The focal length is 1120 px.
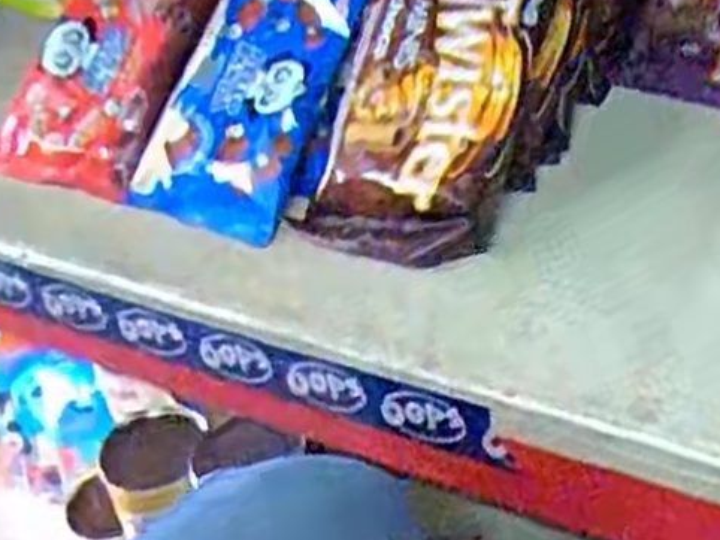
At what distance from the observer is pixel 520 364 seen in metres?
0.444

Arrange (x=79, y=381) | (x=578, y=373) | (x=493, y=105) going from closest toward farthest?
(x=578, y=373) → (x=493, y=105) → (x=79, y=381)

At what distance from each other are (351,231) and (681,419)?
0.174 metres

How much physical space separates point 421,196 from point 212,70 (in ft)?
0.440

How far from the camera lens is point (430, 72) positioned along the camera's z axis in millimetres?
504

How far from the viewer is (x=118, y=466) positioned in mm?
733

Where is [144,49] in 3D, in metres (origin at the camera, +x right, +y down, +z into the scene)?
(-0.114, -0.117, 0.600)

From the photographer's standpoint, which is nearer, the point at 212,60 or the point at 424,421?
the point at 424,421

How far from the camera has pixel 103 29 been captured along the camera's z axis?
1.971 feet

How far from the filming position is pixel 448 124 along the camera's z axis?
1.637 feet

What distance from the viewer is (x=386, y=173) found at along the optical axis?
50.4cm

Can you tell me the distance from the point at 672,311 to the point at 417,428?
0.117 metres

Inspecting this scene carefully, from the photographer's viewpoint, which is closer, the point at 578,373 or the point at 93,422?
the point at 578,373

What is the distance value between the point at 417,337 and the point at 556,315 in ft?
0.193

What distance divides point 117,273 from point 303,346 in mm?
107

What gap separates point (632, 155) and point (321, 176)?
0.495ft

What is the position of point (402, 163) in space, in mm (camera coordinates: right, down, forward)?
(19, -48, 503)

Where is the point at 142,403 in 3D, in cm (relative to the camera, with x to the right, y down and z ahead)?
(-15.4, 9.5, 81.3)

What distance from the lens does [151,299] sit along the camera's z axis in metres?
0.506

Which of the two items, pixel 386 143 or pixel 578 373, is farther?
pixel 386 143

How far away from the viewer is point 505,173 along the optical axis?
506 mm

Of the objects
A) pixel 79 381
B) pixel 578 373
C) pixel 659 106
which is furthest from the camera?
pixel 79 381

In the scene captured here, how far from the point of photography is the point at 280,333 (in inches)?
18.56
